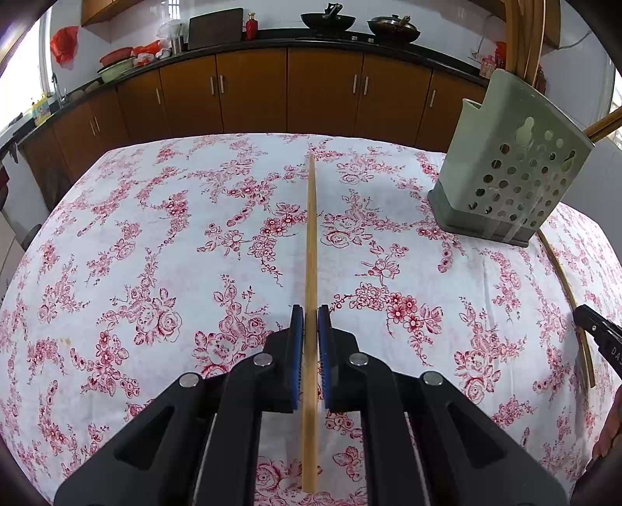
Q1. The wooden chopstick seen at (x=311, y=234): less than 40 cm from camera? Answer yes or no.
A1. Yes.

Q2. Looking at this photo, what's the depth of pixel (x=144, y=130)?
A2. 116.3 cm.

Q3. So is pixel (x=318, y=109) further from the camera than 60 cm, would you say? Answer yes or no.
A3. Yes.

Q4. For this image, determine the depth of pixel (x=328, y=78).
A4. 99.2 cm.

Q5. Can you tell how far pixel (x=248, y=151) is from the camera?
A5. 24.2 cm.

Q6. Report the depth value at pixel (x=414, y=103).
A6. 104.4 cm.

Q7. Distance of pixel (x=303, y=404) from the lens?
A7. 9.8 cm.

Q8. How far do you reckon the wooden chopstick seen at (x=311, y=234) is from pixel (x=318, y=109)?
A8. 123.2 cm.

